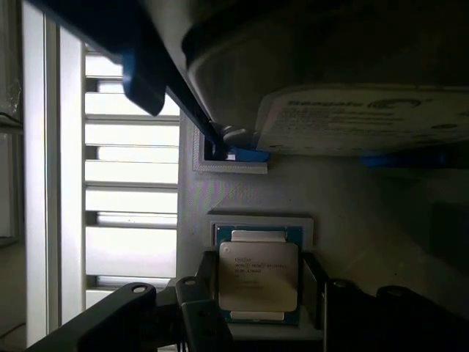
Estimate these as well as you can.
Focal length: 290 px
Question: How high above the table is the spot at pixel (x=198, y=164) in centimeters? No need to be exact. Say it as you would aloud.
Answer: Four centimetres.

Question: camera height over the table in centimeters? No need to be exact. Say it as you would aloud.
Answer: Seventeen centimetres.

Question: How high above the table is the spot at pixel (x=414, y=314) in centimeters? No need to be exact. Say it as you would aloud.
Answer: Eight centimetres.

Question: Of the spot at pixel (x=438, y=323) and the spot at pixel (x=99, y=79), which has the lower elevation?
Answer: The spot at pixel (x=99, y=79).

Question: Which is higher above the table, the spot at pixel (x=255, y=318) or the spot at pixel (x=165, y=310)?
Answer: The spot at pixel (x=165, y=310).

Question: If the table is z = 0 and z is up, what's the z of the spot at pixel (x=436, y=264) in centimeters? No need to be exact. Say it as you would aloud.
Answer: Zero centimetres.

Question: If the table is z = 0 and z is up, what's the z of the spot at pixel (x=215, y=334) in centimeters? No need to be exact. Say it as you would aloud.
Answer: Ten centimetres.

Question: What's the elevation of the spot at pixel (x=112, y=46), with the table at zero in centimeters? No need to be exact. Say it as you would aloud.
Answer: Thirteen centimetres.

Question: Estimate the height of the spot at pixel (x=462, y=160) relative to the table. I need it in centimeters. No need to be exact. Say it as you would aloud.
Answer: Three centimetres.

